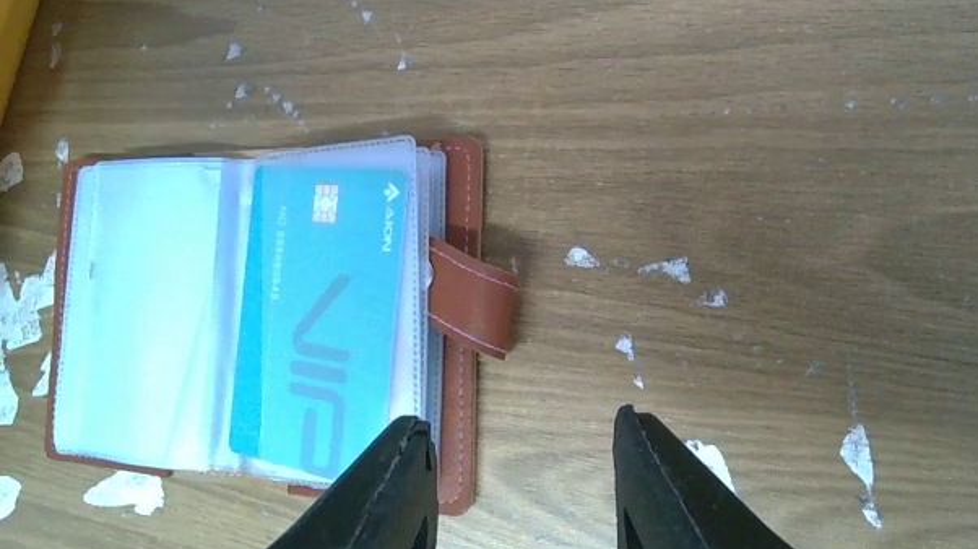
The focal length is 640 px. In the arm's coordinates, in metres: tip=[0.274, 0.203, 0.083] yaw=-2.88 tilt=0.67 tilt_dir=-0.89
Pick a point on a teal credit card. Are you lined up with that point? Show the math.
Teal credit card: at (327, 226)
Going straight down, the gripper lands at: (613, 397)
Offset right in the picture ≈ -0.075 m
Offset up in the picture ≈ 0.047 m
Picture right, in the arm's axes = (cos(yaw), sin(yaw)) = (cos(-2.88), sin(-2.88)) = (-0.966, -0.259)
Picture up, in the arm's axes = (-sin(yaw), cos(yaw)) = (0.259, -0.966)
Move = offset right × picture right + offset up × picture up = -0.075 × (-0.966, -0.259) + 0.047 × (0.259, -0.966) = (0.085, -0.026) m
Target = tip + move = (0.274, 0.203) + (0.085, -0.026) = (0.359, 0.177) m
Distance to move = √(0.085² + (-0.026)²) = 0.089 m
Lined up (within 0.02 m)? 0.089 ≥ 0.02, so no
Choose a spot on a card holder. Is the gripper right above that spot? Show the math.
Card holder: at (471, 294)
Going straight down, the gripper lands at: (613, 397)
Offset right in the picture ≈ -0.033 m
Offset up in the picture ≈ 0.027 m
Picture right, in the arm's axes = (cos(yaw), sin(yaw)) = (cos(-2.88), sin(-2.88)) = (-0.966, -0.259)
Picture up, in the arm's axes = (-sin(yaw), cos(yaw)) = (0.259, -0.966)
Move = offset right × picture right + offset up × picture up = -0.033 × (-0.966, -0.259) + 0.027 × (0.259, -0.966) = (0.039, -0.018) m
Target = tip + move = (0.274, 0.203) + (0.039, -0.018) = (0.313, 0.185) m
Distance to move = √(0.039² + (-0.018)²) = 0.043 m
Lined up (within 0.02 m)? 0.043 ≥ 0.02, so no
